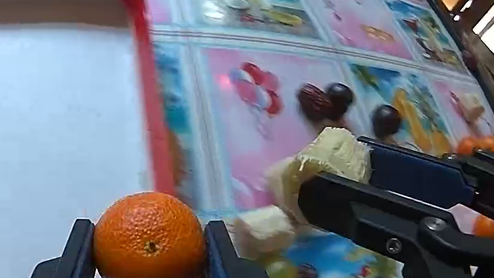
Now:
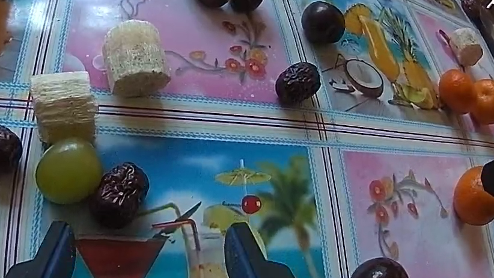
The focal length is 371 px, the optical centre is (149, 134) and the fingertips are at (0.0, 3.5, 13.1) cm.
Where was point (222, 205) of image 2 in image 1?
[351, 276]
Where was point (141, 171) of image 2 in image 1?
[313, 267]
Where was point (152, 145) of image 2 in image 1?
[306, 244]
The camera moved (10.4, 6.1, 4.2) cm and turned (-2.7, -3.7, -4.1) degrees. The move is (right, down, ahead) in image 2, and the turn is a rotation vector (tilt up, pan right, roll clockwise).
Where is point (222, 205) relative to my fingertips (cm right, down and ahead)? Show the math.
Same point in image 1: (351, 276)
Lens distortion: too large to triangulate
Depth by eye: about 15.2 cm
Right of the camera = (x - centre x) * depth / focal length = (222 - 149) * 15.2 / 371 = 3.0 cm
Down from the camera = (y - centre y) * depth / focal length = (205 - 134) * 15.2 / 371 = 2.9 cm
From the fingertips = (right, down, depth) - fingertips = (3.0, 2.9, 15.2) - (0.0, 3.5, 13.1) = (3.0, -0.6, 2.1) cm
Between the fingers? no
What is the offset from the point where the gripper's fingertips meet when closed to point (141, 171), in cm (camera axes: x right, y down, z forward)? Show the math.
Same point in image 1: (313, 267)
Lens distortion: too large to triangulate
Depth by eye: about 14.0 cm
Right of the camera = (x - centre x) * depth / focal length = (141 - 149) * 14.0 / 371 = -0.3 cm
Down from the camera = (y - centre y) * depth / focal length = (171 - 134) * 14.0 / 371 = 1.4 cm
From the fingertips = (right, down, depth) - fingertips = (-0.3, 1.4, 14.0) - (0.0, 3.5, 13.1) = (-0.3, -2.1, 0.9) cm
Between the fingers? maybe
